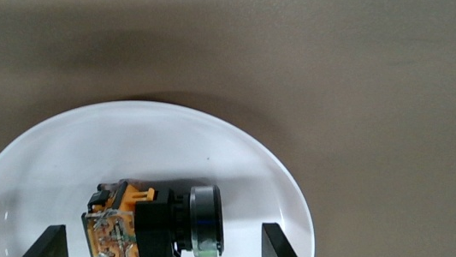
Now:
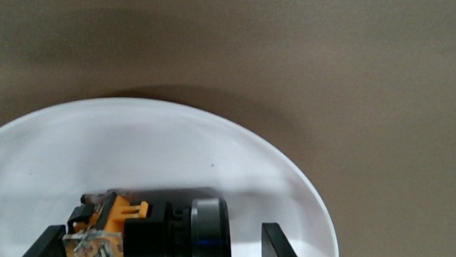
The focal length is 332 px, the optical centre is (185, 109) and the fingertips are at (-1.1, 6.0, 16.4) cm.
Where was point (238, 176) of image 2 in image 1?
[229, 167]
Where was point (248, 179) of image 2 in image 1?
[238, 170]
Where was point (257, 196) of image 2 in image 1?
[245, 183]
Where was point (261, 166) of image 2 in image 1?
[248, 159]
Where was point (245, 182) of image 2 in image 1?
[236, 172]
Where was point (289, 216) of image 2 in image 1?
[271, 200]
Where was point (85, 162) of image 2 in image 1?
[101, 155]
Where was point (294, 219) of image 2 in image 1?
[276, 202]
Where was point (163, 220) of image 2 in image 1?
[167, 202]
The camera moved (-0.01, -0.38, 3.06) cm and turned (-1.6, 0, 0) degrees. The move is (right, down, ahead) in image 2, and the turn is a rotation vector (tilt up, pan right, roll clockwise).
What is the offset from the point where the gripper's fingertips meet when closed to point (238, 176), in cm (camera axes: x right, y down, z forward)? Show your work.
Same point in image 1: (229, 167)
Lens distortion: small
Corrected for the turn = (229, 167) rotated by (1.6, 0, 0) degrees = (229, 157)
Parallax in y = 157 − 176 = -19 px
Pixels from centre = 157 − 109 = 48 px
Depth = (focal length × move down − pixels from centre × move ahead) / parallax = (332 × (-0.38) − 48 × 3.06) / (-19) = (-126.16 − 146.88) / (-19) = -273.04 / (-19) = 14.4 cm
Right of the camera = (x − centre x) × depth / focal length = (238 − 185) × 14.4 / 332 = 2.3 cm
Down from the camera = (y − centre y) × depth / focal length = (176 − 109) × 14.4 / 332 = 2.9 cm
From the fingertips = (right, down, depth) − fingertips = (2.3, 2.9, 14.4) − (-1.1, 6.0, 16.4) = (3.4, -3.1, -2.0) cm
Between the fingers? no
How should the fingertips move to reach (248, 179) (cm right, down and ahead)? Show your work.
Same point in image 1: (238, 170)
Lens distortion: small
Corrected for the turn = (238, 170) rotated by (1.6, 0, 0) degrees = (238, 160)
Parallax in y = 160 − 179 = -19 px
Pixels from centre = 160 − 109 = 51 px
Depth = (focal length × move down − pixels from centre × move ahead) / parallax = (332 × (-0.38) − 51 × 3.06) / (-19) = (-126.16 − 156.06) / (-19) = -282.22 / (-19) = 14.9 cm
Right of the camera = (x − centre x) × depth / focal length = (248 − 185) × 14.9 / 332 = 2.8 cm
Down from the camera = (y − centre y) × depth / focal length = (179 − 109) × 14.9 / 332 = 3.1 cm
From the fingertips = (right, down, depth) − fingertips = (2.8, 3.1, 14.9) − (-1.1, 6.0, 16.4) = (3.9, -2.9, -1.5) cm
Between the fingers? no
